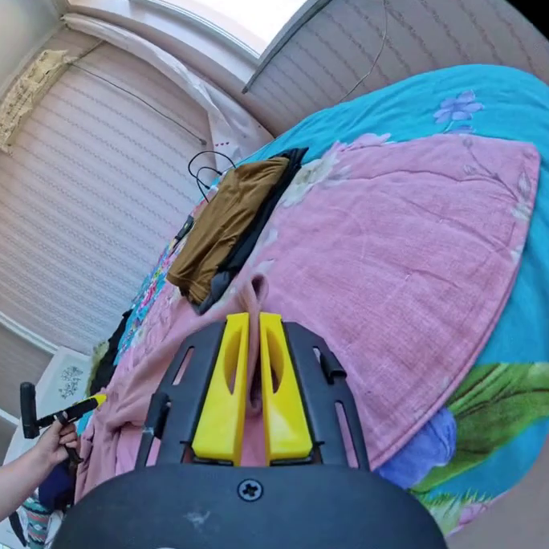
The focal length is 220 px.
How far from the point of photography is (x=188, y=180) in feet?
6.515

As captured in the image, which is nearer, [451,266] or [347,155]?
[451,266]

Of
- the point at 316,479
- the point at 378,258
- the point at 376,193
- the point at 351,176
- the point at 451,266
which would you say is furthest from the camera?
the point at 351,176

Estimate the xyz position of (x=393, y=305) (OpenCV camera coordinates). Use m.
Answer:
(0.083, 0.019, 0.145)

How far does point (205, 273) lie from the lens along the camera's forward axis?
0.468 metres

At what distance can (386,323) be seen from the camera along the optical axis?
0.142 metres

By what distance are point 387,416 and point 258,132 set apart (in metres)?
2.230

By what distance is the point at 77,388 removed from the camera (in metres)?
1.429

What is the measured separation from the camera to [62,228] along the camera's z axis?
1541mm

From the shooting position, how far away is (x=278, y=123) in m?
1.729

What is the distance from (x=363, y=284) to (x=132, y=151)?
7.658 ft

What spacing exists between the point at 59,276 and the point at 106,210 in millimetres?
826

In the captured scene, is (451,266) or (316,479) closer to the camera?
(316,479)

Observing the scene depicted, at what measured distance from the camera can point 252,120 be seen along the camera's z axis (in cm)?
179.8

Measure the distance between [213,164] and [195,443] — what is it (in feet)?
7.654

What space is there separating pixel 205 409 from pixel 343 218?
0.799 feet

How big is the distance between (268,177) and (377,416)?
1.620 feet

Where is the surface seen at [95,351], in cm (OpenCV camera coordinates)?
(-146.9, 57.5, 140.4)

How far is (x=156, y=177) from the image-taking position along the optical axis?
1854mm

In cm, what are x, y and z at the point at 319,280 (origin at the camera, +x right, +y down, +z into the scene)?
(4.4, 0.5, 22.2)

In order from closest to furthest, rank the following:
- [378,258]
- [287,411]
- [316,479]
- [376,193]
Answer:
1. [316,479]
2. [287,411]
3. [378,258]
4. [376,193]

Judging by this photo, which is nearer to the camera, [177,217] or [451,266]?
[451,266]

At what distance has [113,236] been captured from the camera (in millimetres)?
1802
